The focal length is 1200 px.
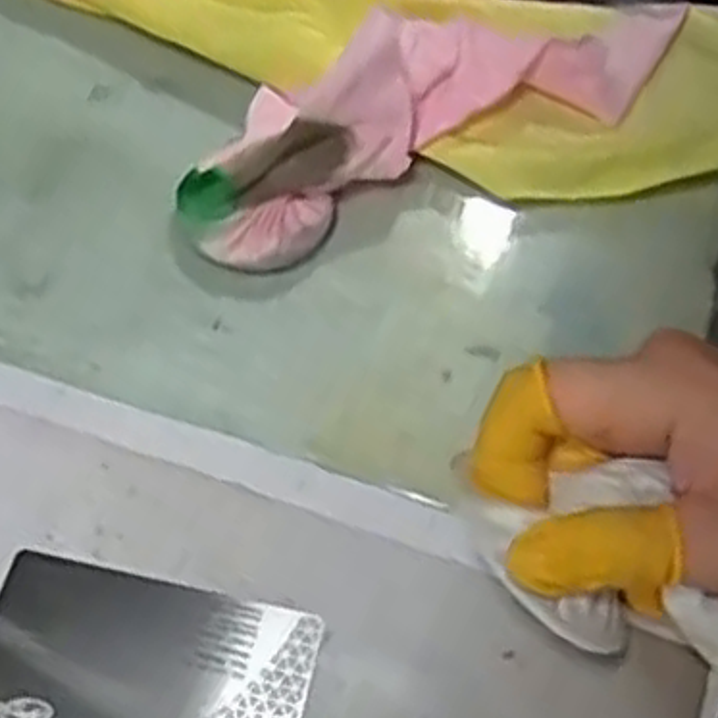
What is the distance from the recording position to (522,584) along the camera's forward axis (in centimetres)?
27.8

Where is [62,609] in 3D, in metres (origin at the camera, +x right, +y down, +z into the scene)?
(-0.080, 0.068, 0.327)

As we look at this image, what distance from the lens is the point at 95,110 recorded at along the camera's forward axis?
0.435 metres

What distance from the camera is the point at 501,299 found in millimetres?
396

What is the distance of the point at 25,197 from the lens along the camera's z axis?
410 millimetres

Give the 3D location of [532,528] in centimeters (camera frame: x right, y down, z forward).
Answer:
(4.1, 4.0, 28.0)

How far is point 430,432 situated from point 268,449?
0.163ft

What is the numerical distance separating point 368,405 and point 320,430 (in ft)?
0.058

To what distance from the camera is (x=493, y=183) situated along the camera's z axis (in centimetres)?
40.8

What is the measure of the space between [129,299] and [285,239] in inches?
2.11

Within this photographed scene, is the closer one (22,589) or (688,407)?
(688,407)

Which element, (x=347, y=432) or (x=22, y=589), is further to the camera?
(x=347, y=432)

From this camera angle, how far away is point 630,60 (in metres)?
0.430

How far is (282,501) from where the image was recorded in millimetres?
347

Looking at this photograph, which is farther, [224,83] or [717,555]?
[224,83]

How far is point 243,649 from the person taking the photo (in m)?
0.322

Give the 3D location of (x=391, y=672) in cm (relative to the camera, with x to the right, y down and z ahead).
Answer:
(0.9, 8.4, 32.0)

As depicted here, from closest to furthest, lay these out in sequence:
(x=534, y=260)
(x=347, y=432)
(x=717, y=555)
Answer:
(x=717, y=555), (x=347, y=432), (x=534, y=260)

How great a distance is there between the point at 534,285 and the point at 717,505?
13.5 centimetres

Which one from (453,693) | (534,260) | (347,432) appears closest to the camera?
(453,693)

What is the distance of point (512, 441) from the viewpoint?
29.6 cm

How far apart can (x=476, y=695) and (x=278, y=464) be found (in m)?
0.088

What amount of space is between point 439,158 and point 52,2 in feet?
0.528
